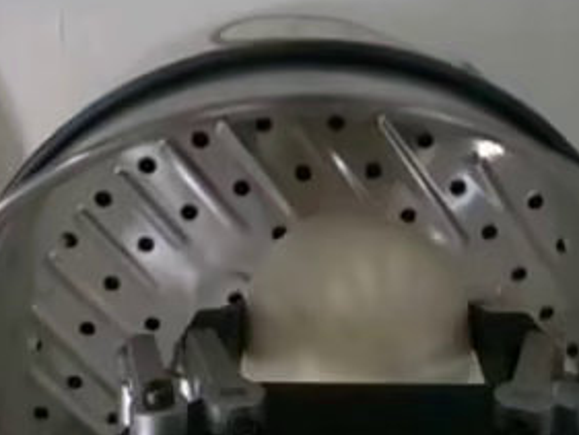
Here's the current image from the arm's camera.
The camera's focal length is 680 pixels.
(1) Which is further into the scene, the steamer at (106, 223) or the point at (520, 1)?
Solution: point at (520, 1)
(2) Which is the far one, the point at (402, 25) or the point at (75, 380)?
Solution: point at (402, 25)
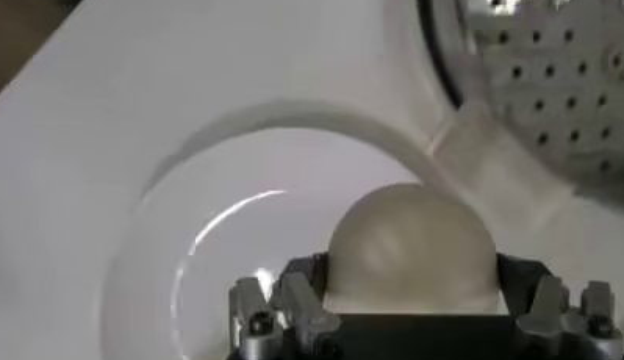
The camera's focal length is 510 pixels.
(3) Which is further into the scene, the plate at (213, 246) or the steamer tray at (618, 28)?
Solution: plate
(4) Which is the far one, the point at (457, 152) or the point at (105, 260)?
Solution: point at (105, 260)
